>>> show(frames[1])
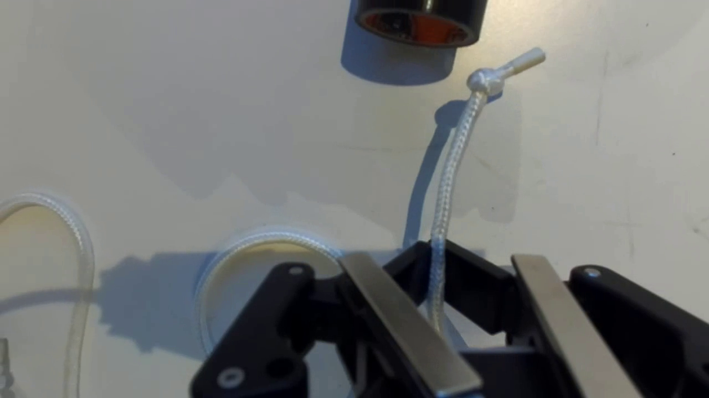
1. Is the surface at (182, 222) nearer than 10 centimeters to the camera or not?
No.
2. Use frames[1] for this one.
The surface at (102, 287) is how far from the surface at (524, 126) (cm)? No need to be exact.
Best guess: 21 centimeters.
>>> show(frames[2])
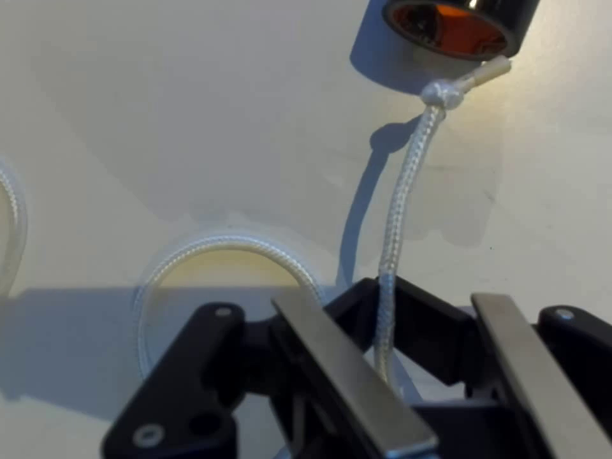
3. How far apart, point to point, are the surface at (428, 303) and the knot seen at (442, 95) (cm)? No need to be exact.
That's roughly 7 centimeters.
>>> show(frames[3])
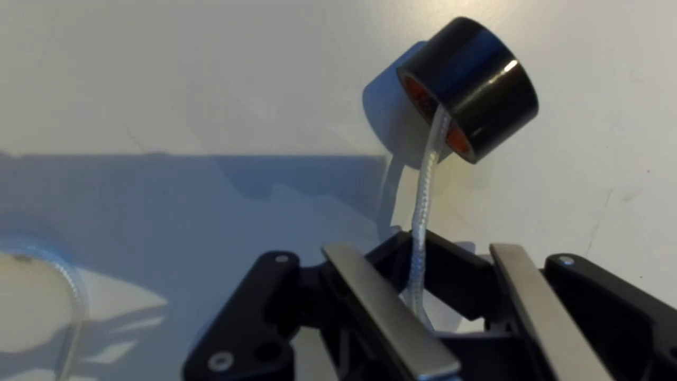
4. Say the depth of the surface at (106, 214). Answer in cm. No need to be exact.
It's roughly 17 centimeters from the lens.
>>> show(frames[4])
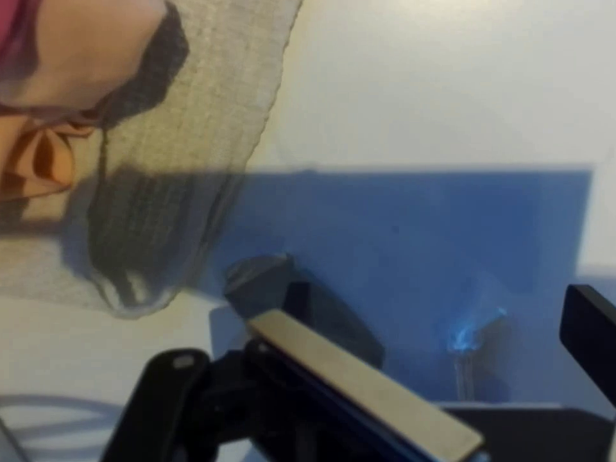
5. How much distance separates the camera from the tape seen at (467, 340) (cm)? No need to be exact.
Estimated at 18 centimeters.
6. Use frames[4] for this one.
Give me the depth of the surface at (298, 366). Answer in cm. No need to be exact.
10 centimeters or so.
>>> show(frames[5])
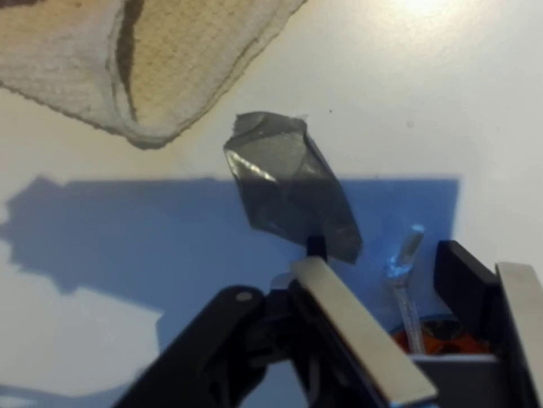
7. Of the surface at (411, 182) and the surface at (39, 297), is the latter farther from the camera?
Yes.
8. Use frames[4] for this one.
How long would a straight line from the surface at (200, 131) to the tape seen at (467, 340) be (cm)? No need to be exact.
12 centimeters or so.
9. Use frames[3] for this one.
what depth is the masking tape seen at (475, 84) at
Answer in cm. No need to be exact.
I'd say 12 centimeters.
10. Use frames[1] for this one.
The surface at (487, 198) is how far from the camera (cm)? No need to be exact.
Around 18 centimeters.
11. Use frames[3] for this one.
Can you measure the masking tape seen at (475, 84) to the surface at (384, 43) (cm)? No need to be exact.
5 centimeters
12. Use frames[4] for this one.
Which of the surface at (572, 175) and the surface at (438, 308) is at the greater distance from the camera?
The surface at (438, 308) is the more distant one.
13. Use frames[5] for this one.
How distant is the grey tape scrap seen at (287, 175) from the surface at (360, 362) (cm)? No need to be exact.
Best guess: 9 centimeters.
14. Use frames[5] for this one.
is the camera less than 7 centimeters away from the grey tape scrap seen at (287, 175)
No.
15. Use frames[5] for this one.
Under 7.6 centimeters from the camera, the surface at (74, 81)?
No.
